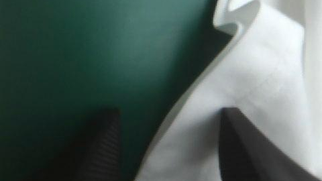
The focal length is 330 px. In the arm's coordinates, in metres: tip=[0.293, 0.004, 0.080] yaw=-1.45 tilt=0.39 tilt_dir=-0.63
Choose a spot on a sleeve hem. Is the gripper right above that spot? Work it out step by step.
Sleeve hem: pixel (185, 169)
Where the gripper would land: (173, 131)
Error right in the image ≈ 0.004 m
Error up in the image ≈ -0.015 m
Image right, in the arm's axes = (cos(yaw), sin(yaw)) = (cos(-1.45), sin(-1.45)) = (0.121, -0.993)
Image up, in the arm's axes = (-sin(yaw), cos(yaw)) = (0.993, 0.121)
Move = error right × image right + error up × image up = 0.004 × (0.121, -0.993) + (-0.015) × (0.993, 0.121) = (-0.014, -0.006) m
Target = tip + move = (0.293, 0.004) + (-0.014, -0.006) = (0.279, -0.002) m
Length of the move = √((-0.014)² + (-0.006)²) = 0.015 m
Lined up (within 0.02 m)? 0.015 < 0.02, so yes
